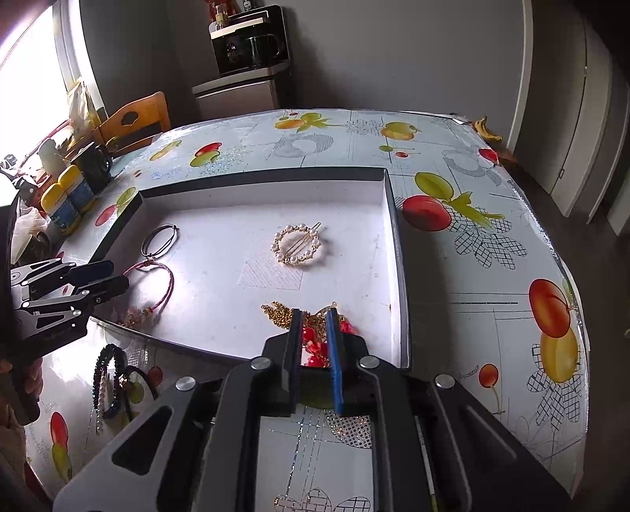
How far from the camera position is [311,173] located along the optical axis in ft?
0.70

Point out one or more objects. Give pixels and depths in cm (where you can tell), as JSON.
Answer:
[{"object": "beaded headband", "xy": [108, 378]}, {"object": "pink cord bracelet", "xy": [158, 288]}, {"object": "dark metal bangle", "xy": [160, 238]}, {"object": "black mug", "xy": [97, 164]}, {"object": "white floor", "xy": [221, 299], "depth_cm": 17.9}, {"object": "pearl hair clip", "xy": [297, 245], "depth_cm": 19.9}]

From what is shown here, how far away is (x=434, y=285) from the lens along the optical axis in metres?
0.17

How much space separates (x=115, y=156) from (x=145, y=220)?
612mm

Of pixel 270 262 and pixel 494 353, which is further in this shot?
pixel 270 262

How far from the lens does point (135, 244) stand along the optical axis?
9.39 inches

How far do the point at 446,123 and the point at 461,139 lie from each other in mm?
71

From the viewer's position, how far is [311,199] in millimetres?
234

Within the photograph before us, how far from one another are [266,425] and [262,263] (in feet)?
0.41

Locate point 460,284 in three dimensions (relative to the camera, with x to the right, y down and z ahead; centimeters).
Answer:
(11.7, 2.0, 16.4)

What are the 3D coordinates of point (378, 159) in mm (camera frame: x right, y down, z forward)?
(86, -128, 288)

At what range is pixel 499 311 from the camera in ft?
0.47

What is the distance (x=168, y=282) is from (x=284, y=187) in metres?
0.14

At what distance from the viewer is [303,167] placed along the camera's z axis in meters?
0.21

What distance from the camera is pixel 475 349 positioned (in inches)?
5.15

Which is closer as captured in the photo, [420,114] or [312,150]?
[312,150]

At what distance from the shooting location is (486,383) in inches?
4.47

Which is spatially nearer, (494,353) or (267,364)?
(267,364)
